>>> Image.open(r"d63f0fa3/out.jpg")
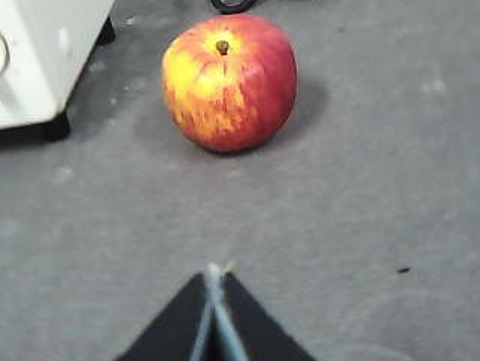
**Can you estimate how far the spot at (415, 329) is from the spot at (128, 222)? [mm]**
158 mm

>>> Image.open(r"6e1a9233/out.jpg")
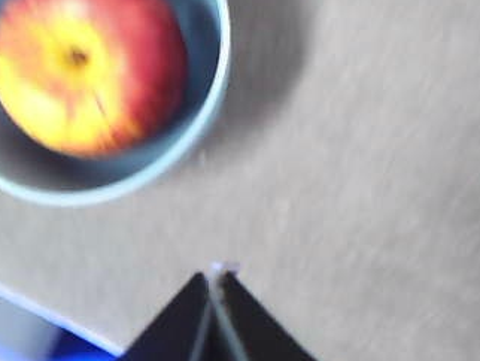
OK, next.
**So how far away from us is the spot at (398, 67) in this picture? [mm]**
283 mm

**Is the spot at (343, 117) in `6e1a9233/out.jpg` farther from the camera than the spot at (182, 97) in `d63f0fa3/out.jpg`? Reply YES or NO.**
NO

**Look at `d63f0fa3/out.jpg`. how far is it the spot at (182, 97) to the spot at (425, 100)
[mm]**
143 mm

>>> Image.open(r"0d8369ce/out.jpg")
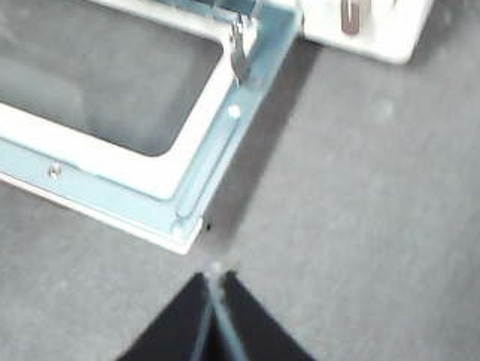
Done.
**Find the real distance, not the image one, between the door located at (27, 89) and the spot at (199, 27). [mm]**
125 mm

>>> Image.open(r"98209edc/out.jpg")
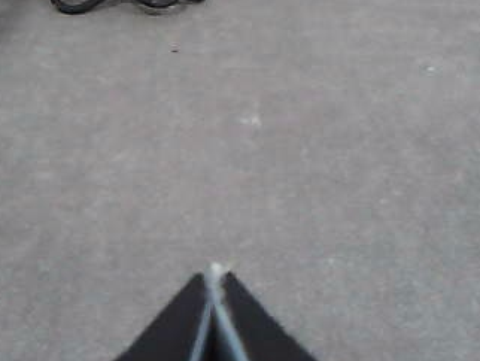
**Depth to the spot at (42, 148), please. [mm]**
376 mm

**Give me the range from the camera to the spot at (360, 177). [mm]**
380 mm

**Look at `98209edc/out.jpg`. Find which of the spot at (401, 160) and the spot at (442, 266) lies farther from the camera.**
the spot at (401, 160)

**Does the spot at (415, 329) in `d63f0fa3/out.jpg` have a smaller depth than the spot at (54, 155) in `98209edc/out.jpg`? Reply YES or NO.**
YES

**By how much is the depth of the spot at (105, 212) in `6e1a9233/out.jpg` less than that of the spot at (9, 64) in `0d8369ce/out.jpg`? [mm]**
145 mm

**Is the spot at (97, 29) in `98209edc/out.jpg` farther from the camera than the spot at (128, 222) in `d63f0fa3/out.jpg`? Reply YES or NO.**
YES

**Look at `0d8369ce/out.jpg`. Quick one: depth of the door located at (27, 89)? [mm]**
439 mm

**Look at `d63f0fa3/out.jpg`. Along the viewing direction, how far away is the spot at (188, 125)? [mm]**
368 mm

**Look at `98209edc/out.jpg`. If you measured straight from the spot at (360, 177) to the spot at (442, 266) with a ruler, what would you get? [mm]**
75 mm

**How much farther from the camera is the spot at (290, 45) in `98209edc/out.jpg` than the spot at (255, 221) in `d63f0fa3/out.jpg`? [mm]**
187 mm

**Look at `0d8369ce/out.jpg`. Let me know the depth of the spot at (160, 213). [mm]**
343 mm

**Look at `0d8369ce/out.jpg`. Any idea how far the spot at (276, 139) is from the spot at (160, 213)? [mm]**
103 mm

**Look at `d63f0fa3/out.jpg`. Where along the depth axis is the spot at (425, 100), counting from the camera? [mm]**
393 mm

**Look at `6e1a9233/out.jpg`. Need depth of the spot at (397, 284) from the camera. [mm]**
273 mm

